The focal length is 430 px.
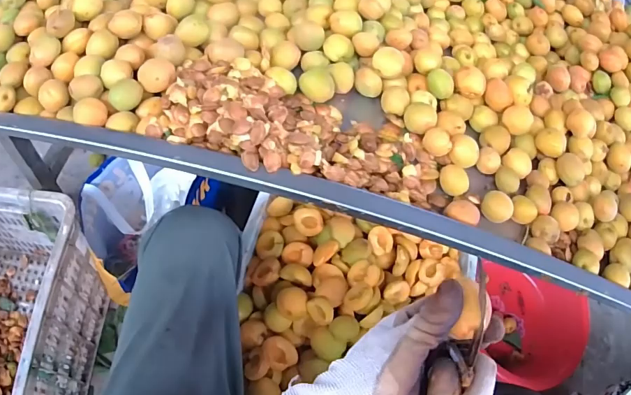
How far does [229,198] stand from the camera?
0.83 m

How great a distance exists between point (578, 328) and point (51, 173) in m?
1.22

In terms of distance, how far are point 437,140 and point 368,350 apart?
1.168ft

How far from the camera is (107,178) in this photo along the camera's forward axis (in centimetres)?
73.5

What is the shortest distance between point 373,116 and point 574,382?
81.5 centimetres

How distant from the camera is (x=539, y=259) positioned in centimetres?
46.3

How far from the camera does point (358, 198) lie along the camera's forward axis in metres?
0.46

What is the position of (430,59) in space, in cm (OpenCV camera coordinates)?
(17.0, -20.7, 59.6)

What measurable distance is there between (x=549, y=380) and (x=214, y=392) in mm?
681

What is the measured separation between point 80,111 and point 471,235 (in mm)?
481

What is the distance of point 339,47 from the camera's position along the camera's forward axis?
579 millimetres

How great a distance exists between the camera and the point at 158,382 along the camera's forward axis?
0.37 meters

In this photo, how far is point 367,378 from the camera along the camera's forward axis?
24.5 centimetres

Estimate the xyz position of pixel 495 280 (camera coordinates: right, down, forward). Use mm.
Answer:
(440, 183, 964)

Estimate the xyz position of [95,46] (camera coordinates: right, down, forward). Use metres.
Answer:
(-0.296, -0.225, 0.518)

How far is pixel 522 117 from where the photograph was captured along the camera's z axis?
22.43 inches

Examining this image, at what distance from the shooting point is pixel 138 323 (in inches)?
15.08
